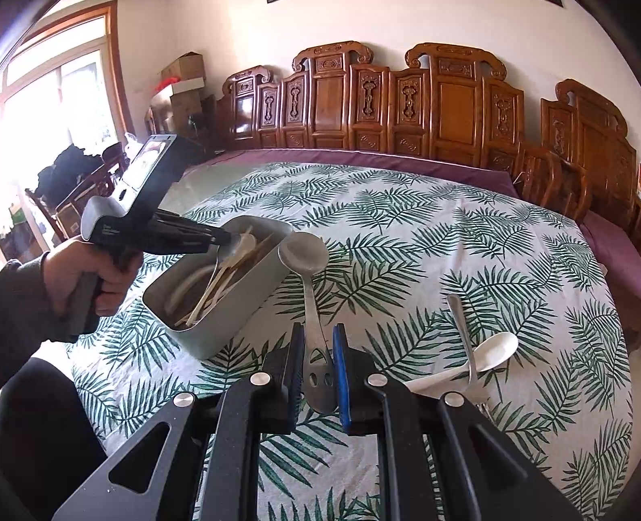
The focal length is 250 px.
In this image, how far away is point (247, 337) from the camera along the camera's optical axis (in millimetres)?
258

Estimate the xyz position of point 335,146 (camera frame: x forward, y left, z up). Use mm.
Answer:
(1305, -83, 644)

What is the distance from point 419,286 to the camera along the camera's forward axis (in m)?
0.290

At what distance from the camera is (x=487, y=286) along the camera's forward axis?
27.3 cm

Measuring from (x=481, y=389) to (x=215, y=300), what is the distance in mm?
310

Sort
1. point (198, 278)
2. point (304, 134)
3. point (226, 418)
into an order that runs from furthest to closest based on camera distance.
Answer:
1. point (304, 134)
2. point (198, 278)
3. point (226, 418)

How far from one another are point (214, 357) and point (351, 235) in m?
0.266

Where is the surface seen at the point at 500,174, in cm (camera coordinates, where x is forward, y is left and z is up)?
(85.1, -80.1, 39.2)

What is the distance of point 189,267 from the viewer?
31.2 cm

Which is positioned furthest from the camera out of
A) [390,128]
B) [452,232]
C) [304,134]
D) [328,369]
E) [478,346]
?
[304,134]

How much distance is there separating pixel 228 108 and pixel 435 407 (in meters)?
2.095

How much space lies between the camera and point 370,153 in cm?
115.2

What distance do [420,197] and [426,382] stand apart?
396 mm

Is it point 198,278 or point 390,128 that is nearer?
point 198,278

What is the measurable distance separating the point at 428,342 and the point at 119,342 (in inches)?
15.71

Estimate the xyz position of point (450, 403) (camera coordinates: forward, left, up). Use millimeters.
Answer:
(62, -42, -45)

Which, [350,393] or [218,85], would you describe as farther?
[218,85]

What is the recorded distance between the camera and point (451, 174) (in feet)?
2.837

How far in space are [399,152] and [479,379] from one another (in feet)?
3.885

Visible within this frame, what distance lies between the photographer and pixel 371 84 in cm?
105.0

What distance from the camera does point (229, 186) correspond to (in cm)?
66.8

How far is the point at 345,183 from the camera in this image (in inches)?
22.56
